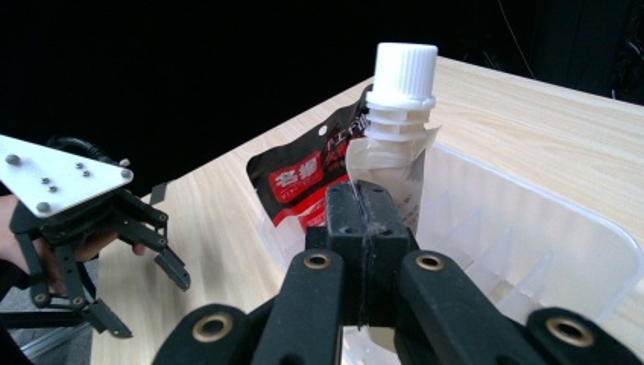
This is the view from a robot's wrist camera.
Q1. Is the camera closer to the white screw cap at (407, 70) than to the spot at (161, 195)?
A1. yep

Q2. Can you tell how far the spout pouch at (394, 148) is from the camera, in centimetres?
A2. 11.1 centimetres

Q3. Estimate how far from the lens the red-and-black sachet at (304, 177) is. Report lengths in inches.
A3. 9.5 inches

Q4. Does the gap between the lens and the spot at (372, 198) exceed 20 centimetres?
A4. nope

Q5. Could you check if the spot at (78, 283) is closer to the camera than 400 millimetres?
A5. yep

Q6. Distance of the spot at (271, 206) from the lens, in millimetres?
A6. 237 millimetres

